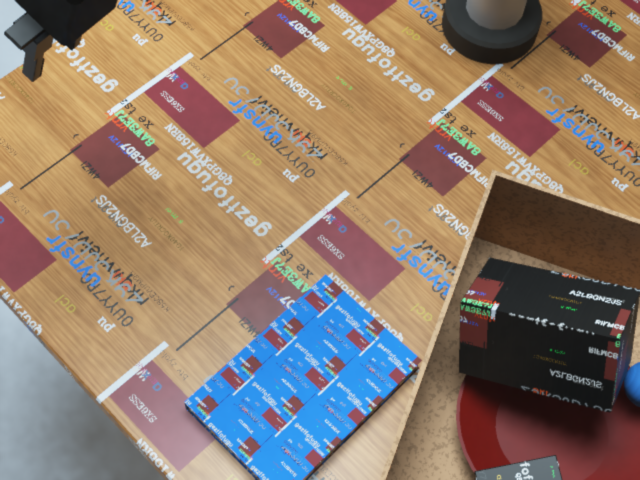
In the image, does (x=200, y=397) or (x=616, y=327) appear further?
(x=200, y=397)

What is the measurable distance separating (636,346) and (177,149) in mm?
496

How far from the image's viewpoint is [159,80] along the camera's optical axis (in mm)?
1103

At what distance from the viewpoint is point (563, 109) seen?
1102mm

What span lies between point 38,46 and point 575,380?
19.75 inches

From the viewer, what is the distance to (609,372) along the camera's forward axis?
83.0 centimetres

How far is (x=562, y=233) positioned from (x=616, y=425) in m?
0.181

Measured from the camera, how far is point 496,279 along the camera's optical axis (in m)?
0.889

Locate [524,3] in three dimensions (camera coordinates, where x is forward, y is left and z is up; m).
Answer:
(1.090, -0.217, 0.251)

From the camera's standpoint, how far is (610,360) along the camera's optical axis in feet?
2.701

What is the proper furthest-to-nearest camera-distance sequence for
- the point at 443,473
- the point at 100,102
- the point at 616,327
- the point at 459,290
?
the point at 100,102 → the point at 459,290 → the point at 443,473 → the point at 616,327

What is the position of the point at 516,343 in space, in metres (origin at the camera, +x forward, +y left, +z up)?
(0.858, -0.164, -0.087)

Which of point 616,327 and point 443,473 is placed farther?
point 443,473

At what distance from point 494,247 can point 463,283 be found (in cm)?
5.2

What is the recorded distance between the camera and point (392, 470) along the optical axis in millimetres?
908

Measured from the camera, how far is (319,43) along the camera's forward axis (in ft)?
3.719

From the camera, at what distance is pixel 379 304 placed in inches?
38.84

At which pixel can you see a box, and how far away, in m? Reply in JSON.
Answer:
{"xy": [548, 332], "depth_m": 0.838}
